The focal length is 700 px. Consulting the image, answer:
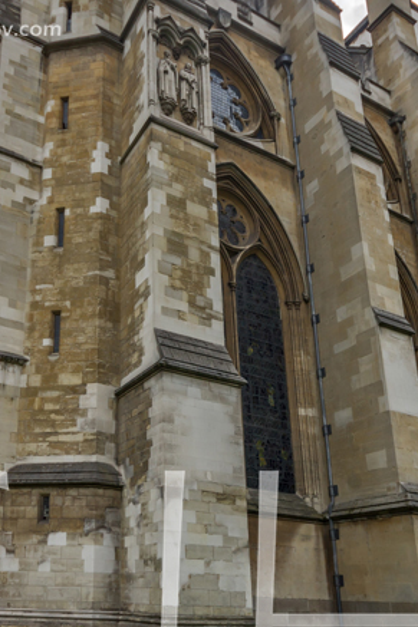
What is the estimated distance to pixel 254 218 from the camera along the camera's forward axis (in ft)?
50.5

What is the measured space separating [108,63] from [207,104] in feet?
7.90

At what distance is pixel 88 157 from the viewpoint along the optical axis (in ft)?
42.0

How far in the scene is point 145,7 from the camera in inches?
488

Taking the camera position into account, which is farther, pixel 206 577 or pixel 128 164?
pixel 128 164

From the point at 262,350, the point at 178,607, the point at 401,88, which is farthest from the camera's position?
the point at 401,88

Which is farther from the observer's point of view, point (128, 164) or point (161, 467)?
point (128, 164)

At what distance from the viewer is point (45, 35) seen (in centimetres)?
1378

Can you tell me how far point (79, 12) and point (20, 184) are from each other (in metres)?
4.07

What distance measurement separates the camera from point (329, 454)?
13557mm

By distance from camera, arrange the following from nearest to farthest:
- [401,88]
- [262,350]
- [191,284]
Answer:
1. [191,284]
2. [262,350]
3. [401,88]

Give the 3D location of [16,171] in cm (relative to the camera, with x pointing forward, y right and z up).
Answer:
(1261, -335, 254)

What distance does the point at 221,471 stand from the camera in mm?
9886

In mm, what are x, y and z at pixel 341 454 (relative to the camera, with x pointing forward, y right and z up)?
(13277, 2485, -2576)

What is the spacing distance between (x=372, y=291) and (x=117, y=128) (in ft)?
18.9

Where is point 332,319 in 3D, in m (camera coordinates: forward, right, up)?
(14.13, 2.51, -0.09)

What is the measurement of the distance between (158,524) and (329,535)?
4.84 m

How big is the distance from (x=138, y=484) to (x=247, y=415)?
395cm

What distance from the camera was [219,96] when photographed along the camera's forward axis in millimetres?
16446

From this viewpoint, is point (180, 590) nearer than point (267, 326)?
Yes

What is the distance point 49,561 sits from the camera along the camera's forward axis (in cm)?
1057

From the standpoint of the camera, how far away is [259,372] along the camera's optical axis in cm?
1424

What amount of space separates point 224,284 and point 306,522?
187 inches
